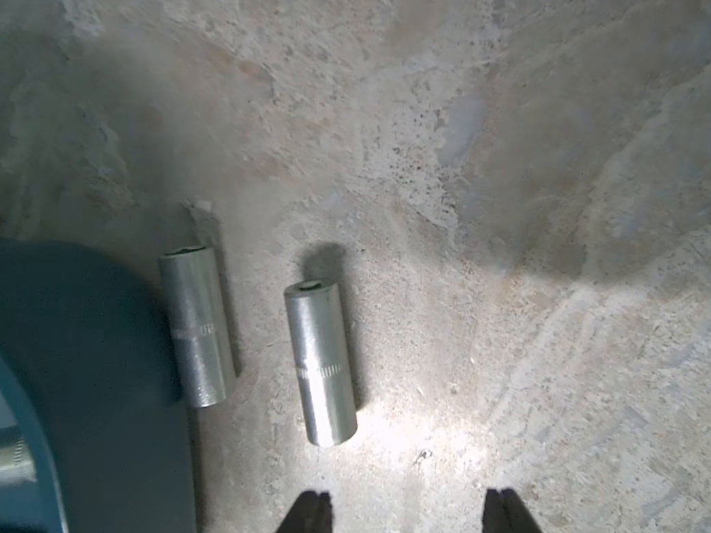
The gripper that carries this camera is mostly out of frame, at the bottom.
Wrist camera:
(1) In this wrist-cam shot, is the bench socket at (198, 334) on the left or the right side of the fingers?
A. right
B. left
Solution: B
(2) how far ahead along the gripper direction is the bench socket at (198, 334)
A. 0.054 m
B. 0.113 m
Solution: A
